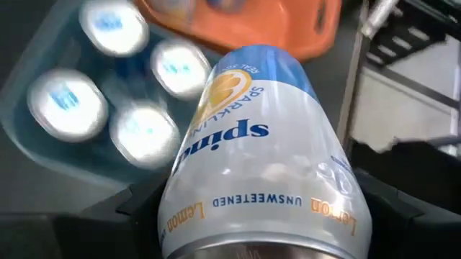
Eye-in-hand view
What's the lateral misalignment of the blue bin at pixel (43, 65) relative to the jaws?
Maybe 186 mm to the left.

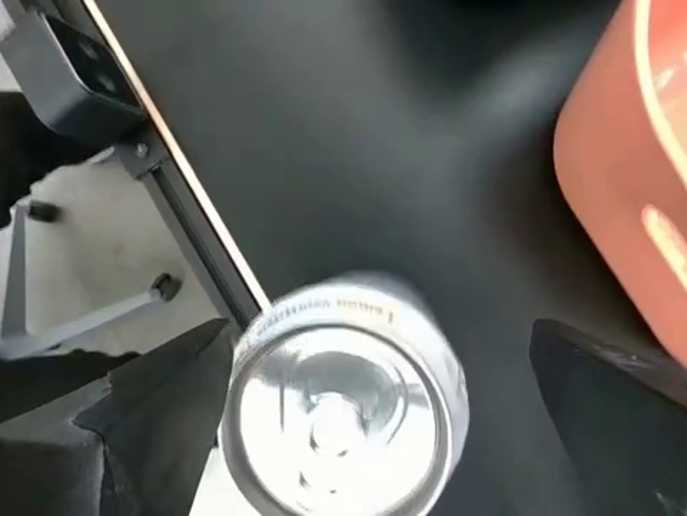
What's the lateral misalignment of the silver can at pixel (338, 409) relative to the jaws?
Maybe 10 mm to the left.

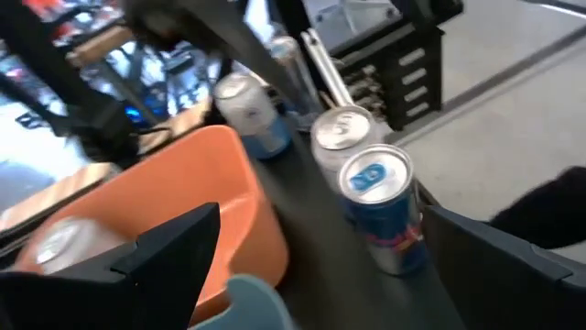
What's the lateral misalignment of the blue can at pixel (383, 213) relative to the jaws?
Maybe 47 mm to the right.

